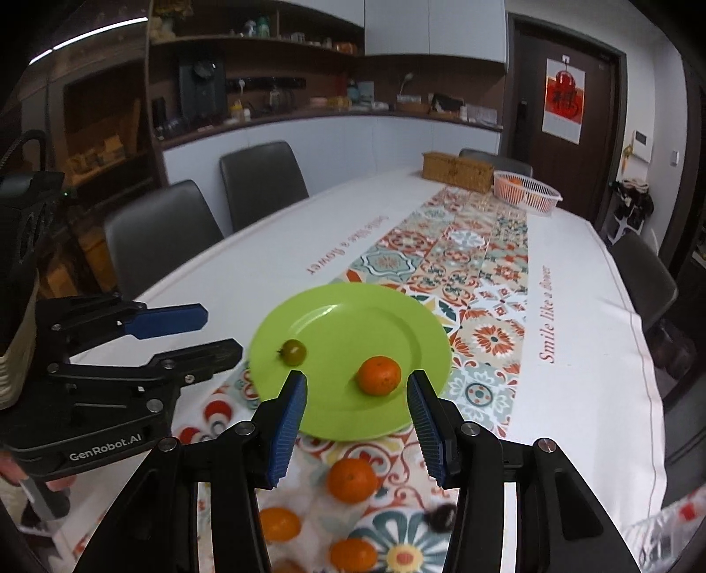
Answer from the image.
What distance is the dark fruit located at 441,516 from the camera at? Use m.
0.154
The wicker box located at 456,169 is less than 2 meters from camera, true? Reply YES or NO.
YES
How far away does the white basket located at 524,189 sit from the point where this was shot? Use m.
0.676
Given 0.17 meters, is the green plate located at 353,318 nearer the camera than that? Reply YES or NO.
NO
the depth at the small green tomato located at 294,351? Use m.
0.277
Depth estimate for the spot at 245,459, please. Use m.
0.064
